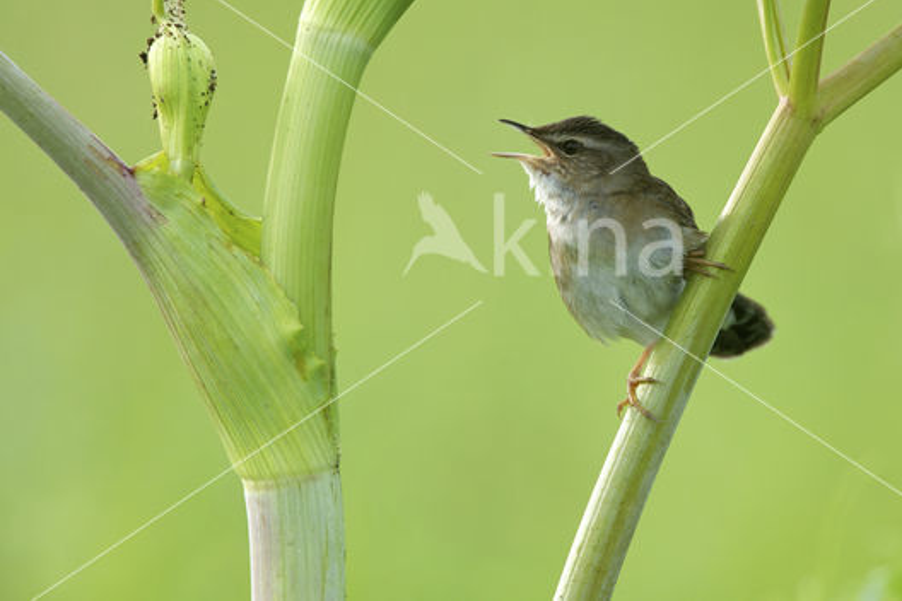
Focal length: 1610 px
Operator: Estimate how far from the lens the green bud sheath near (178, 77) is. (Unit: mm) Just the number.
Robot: 588
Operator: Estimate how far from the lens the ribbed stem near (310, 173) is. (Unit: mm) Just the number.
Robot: 572
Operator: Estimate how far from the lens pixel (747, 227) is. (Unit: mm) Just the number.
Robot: 600
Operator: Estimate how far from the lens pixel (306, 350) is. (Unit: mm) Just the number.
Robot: 573
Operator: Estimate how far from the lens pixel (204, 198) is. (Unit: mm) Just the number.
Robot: 589
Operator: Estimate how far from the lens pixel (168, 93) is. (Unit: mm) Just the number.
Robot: 587
